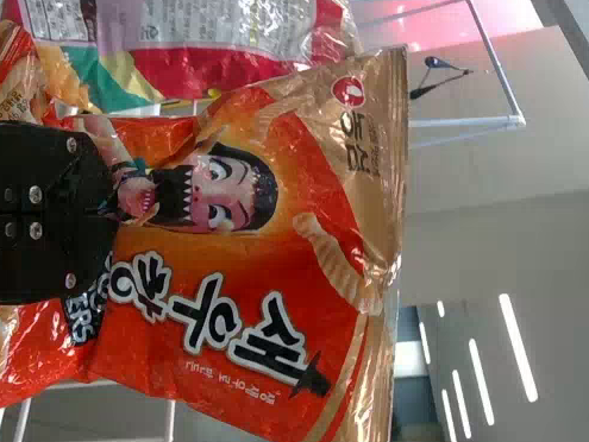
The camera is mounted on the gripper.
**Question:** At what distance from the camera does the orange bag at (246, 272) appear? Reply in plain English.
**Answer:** Its depth is about 16.5 centimeters.

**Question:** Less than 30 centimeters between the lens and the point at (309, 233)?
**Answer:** Yes.

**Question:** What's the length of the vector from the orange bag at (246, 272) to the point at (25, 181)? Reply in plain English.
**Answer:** ~7.6 centimeters

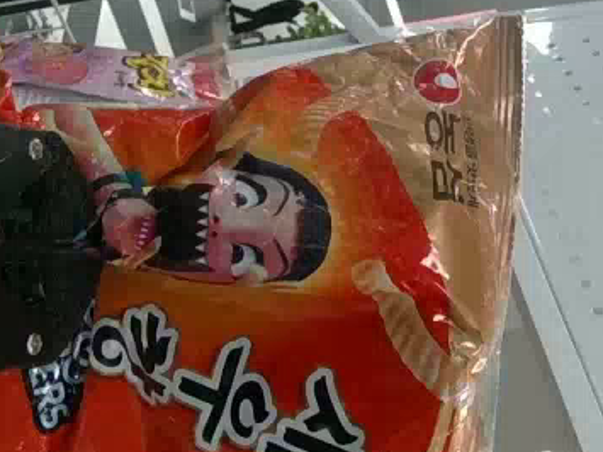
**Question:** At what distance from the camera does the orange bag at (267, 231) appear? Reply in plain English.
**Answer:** Its depth is about 15.7 centimeters.

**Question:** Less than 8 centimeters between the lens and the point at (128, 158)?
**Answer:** No.

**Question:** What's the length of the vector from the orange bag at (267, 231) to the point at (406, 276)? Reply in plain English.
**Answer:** ~3.4 centimeters

